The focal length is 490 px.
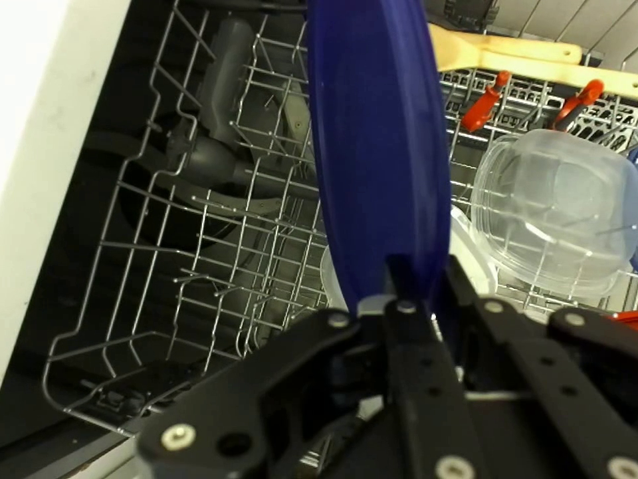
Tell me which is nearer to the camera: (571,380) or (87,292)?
(571,380)

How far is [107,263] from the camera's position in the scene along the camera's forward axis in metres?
0.467

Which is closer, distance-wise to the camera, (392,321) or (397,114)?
(392,321)

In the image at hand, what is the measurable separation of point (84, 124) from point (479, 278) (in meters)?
0.345

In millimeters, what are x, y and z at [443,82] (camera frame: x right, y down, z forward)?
(143, -181, 555)

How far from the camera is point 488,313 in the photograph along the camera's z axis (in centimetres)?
12.5

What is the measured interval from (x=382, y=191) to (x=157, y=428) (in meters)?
0.110

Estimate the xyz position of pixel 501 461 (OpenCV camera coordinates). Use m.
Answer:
(0.030, 0.037, 0.079)

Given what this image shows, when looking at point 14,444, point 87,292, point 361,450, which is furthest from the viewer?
point 87,292

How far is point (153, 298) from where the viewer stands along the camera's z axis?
0.559m

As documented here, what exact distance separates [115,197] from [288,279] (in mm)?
213

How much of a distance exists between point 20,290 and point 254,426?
7.41 inches

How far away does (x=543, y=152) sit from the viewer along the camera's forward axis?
48.5 cm

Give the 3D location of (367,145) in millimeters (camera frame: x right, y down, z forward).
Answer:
(17, -34, 175)

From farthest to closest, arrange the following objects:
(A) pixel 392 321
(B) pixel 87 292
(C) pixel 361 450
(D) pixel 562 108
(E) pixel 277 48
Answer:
1. (E) pixel 277 48
2. (D) pixel 562 108
3. (B) pixel 87 292
4. (A) pixel 392 321
5. (C) pixel 361 450

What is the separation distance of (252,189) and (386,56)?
429mm

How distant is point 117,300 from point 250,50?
0.322m

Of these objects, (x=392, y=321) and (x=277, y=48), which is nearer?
(x=392, y=321)

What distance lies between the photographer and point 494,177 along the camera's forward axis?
50.8 cm

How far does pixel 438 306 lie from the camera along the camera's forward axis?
0.160m

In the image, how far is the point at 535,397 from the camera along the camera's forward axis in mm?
88

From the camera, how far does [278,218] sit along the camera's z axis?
22.00 inches

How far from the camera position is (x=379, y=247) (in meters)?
0.181
